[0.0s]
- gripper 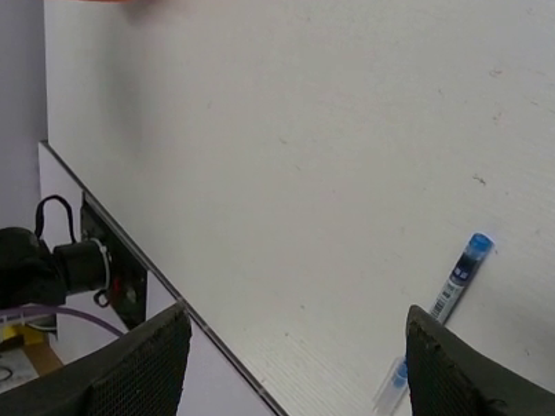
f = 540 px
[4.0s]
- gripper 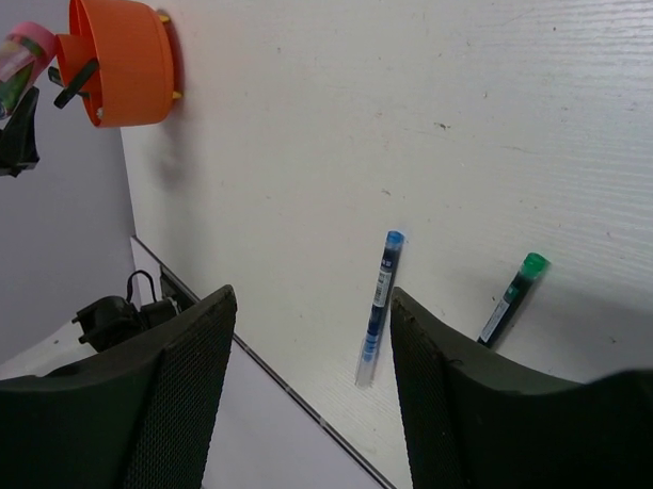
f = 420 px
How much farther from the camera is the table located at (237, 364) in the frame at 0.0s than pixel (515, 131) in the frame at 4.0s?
280 mm
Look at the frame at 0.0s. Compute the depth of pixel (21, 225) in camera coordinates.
935 mm
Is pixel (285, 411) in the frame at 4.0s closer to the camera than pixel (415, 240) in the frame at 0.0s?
No
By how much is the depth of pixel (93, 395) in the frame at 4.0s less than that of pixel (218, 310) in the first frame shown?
442 mm
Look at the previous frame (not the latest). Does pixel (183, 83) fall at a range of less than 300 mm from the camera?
No
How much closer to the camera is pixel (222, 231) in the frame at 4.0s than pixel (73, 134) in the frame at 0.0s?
240 mm
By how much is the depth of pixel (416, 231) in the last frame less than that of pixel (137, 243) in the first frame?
367 mm
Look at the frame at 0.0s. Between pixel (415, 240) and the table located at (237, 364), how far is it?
249 mm
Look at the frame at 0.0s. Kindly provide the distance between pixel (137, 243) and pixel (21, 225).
400 mm
